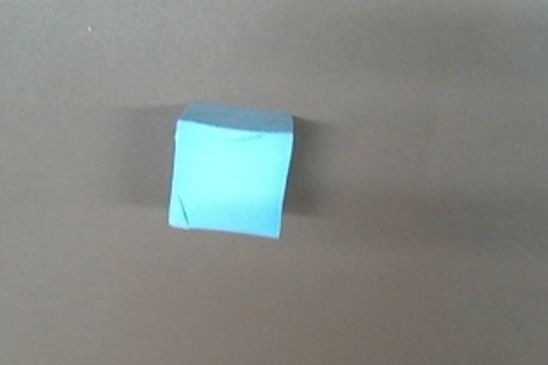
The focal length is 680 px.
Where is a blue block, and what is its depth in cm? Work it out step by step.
Position in the image: (232, 151)
Edge pixels: (174, 164), (286, 175)
Span in the image = sqrt((286 - 174)^2 + (175 - 164)^2) = 113 px
Actual span: about 6.0 cm
Depth = focal length * actual span / span in the image = 680 * 6.0 / 113 = 36.1 cm
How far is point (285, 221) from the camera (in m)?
0.43
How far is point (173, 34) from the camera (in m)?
0.40
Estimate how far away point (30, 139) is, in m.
0.42
